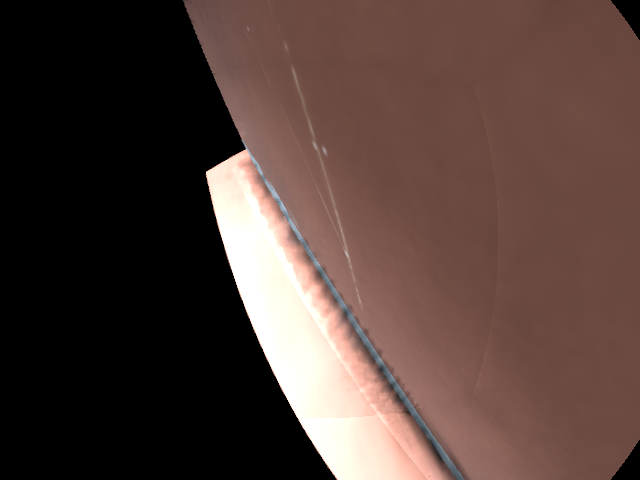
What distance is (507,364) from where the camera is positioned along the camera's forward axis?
2.75 inches

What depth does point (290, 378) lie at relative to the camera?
27.04 inches

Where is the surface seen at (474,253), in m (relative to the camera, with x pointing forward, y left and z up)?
(0.073, -0.059, -0.005)

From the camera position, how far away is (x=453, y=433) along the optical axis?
0.192 meters

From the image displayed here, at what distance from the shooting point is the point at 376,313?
0.292 metres

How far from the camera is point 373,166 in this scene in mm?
114

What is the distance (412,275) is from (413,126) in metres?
0.094

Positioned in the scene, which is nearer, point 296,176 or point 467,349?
point 467,349

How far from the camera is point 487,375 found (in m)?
0.089

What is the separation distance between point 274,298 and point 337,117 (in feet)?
2.851

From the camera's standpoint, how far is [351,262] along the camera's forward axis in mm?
281

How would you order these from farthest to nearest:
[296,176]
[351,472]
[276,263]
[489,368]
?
[276,263]
[351,472]
[296,176]
[489,368]

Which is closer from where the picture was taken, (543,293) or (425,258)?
(543,293)

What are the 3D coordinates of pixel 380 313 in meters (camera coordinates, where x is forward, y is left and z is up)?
(0.270, -0.076, -0.093)

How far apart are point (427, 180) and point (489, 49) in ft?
0.184

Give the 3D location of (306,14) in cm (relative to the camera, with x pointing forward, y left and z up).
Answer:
(7.4, 0.7, 11.4)

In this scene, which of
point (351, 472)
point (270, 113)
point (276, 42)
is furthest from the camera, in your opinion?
point (351, 472)

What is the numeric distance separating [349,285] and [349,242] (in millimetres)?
163

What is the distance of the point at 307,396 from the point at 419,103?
813mm

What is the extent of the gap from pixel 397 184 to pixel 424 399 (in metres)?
0.342

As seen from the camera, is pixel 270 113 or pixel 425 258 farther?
pixel 270 113

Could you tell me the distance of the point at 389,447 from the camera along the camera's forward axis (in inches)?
18.50

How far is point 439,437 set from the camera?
0.289 m
